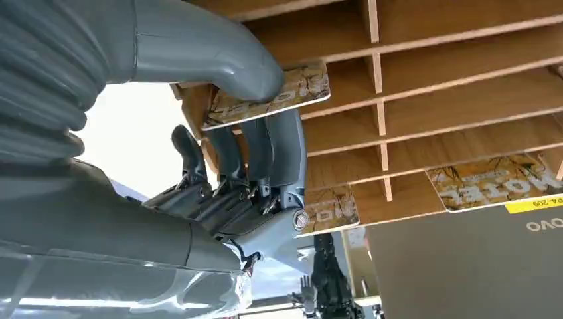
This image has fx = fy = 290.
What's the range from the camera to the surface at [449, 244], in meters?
0.282 meters
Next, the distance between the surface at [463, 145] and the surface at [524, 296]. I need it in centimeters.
16.6 centimeters
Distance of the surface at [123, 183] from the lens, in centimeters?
38.1 centimeters
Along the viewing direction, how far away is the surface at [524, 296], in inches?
9.3 inches
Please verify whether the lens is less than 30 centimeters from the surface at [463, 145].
yes
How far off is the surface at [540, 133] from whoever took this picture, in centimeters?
16.2 centimeters
